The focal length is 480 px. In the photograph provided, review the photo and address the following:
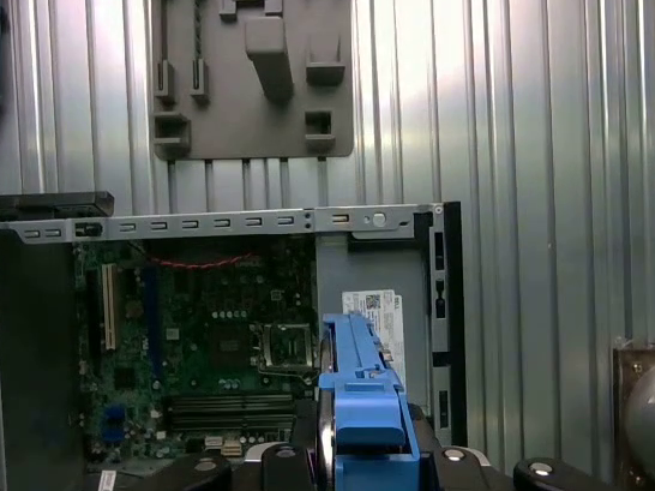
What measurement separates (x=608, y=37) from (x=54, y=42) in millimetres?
583

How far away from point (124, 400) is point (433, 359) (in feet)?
1.086

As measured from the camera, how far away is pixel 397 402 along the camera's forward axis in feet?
0.415

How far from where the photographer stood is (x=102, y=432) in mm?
483

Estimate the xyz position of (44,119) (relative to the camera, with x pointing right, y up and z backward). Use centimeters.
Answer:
(-29.8, 13.3, -48.9)

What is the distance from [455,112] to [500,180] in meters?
0.086

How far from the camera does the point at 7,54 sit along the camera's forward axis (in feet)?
1.595

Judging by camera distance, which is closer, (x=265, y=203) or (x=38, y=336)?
(x=38, y=336)

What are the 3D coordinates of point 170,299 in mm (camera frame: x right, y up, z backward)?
(-160, -55, -481)

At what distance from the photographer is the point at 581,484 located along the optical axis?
0.334 ft

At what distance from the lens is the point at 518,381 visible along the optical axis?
0.504 meters

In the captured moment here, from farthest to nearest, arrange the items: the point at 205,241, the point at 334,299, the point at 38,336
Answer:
the point at 205,241 > the point at 38,336 > the point at 334,299

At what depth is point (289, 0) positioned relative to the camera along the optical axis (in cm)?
48.2

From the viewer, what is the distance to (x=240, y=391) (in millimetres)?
485

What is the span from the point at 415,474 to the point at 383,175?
40.3 cm

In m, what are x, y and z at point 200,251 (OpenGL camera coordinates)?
(-0.128, -0.006, -0.478)

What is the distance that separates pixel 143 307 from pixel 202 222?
201mm

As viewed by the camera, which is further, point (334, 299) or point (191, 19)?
point (191, 19)

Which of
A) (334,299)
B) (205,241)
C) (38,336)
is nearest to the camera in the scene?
(334,299)

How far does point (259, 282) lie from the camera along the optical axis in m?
0.478

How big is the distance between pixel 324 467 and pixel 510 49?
0.498 metres

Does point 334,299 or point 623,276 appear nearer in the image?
point 334,299

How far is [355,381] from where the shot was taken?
140 mm
